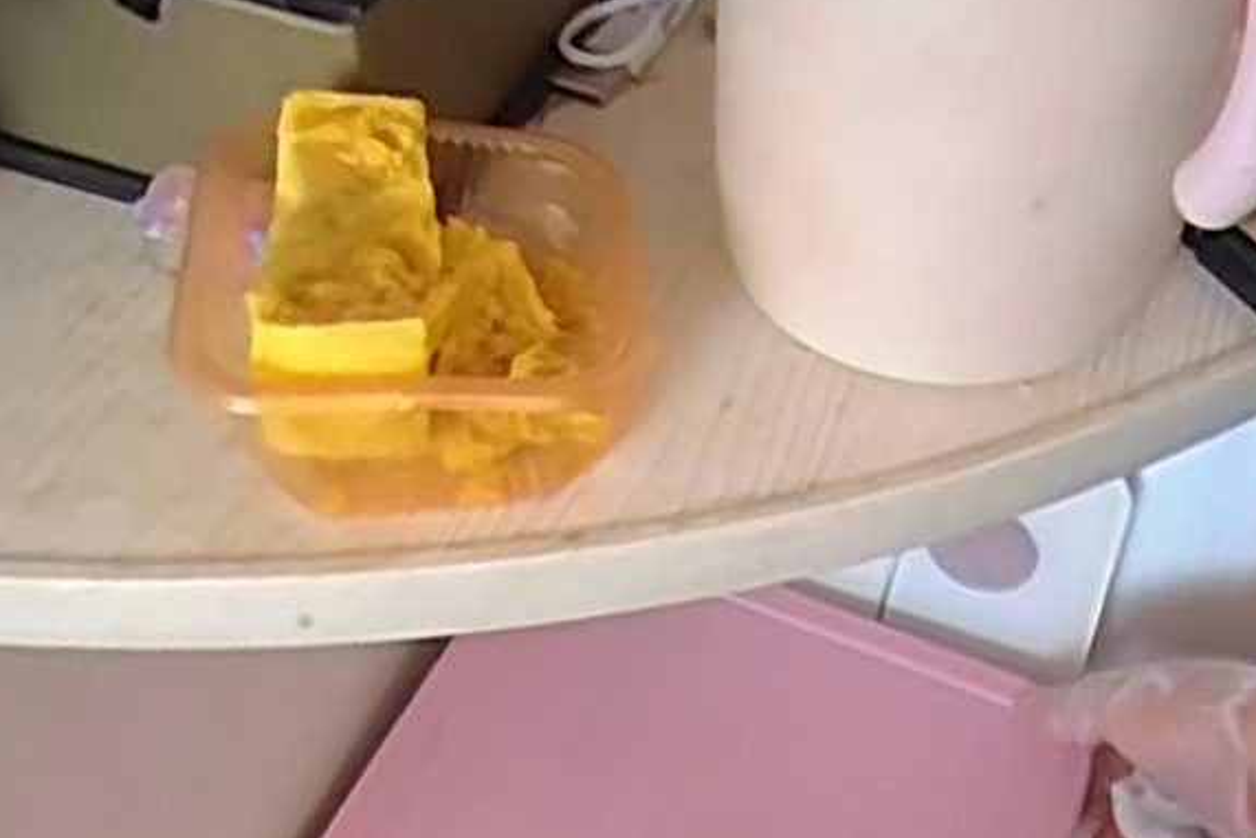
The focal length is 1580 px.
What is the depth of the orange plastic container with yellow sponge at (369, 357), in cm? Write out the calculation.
Edge pixels: (167, 318), (649, 315)
Actual size ≈ 7.8 cm
Apparent size = sqrt((649 - 167)^2 + (318 - 315)^2) = 482 px
Distance = focal length * actual size / apparent size = 1580 * 7.8 / 482 = 25.6 cm
